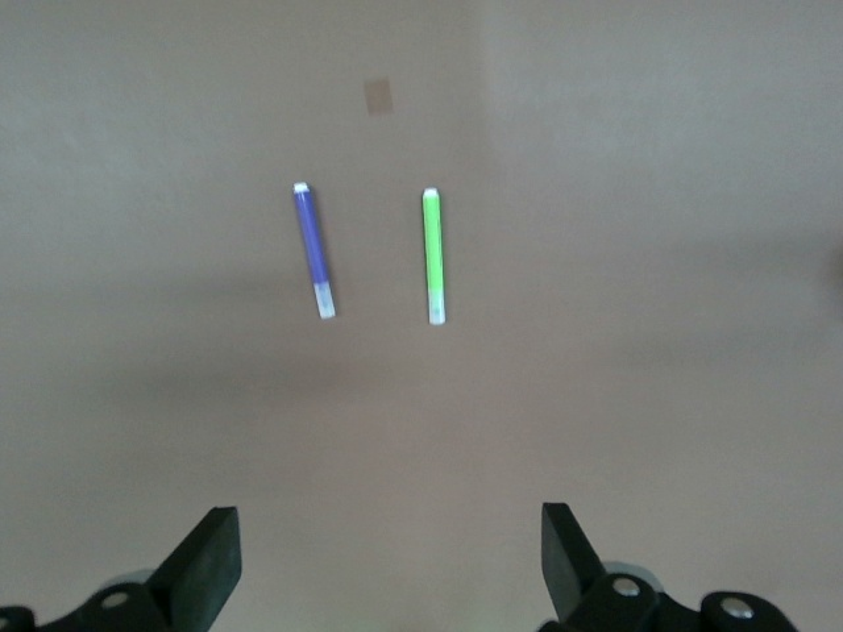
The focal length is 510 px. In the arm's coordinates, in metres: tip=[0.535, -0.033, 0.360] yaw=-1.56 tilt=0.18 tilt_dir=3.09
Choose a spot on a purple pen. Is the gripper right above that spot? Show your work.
Purple pen: pixel (303, 196)
Going straight down, the gripper lands at: (419, 287)
Error right in the image: about -0.109 m
Error up in the image: about 0.092 m
Image right, in the arm's axes = (cos(yaw), sin(yaw)) = (cos(-1.56), sin(-1.56)) = (0.011, -1.000)
Image up, in the arm's axes = (-sin(yaw), cos(yaw)) = (1.000, 0.011)
Move = error right * image right + error up * image up = -0.109 * (0.011, -1.000) + 0.092 * (1.000, 0.011) = (0.091, 0.110) m
Target = tip + move = (0.535, -0.033) + (0.091, 0.110) = (0.626, 0.077) m
Distance to move = sqrt(0.091^2 + 0.110^2) = 0.143 m
Lined up (within 0.02 m)? 0.143 >= 0.02, so no
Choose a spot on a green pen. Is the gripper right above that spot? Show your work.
Green pen: pixel (431, 211)
Going straight down, the gripper lands at: (419, 287)
Error right in the image: about 0.013 m
Error up in the image: about 0.076 m
Image right, in the arm's axes = (cos(yaw), sin(yaw)) = (cos(-1.56), sin(-1.56)) = (0.011, -1.000)
Image up, in the arm's axes = (-sin(yaw), cos(yaw)) = (1.000, 0.011)
Move = error right * image right + error up * image up = 0.013 * (0.011, -1.000) + 0.076 * (1.000, 0.011) = (0.076, -0.012) m
Target = tip + move = (0.535, -0.033) + (0.076, -0.012) = (0.611, -0.045) m
Distance to move = sqrt(0.076^2 + (-0.012)^2) = 0.077 m
Lined up (within 0.02 m)? 0.077 >= 0.02, so no
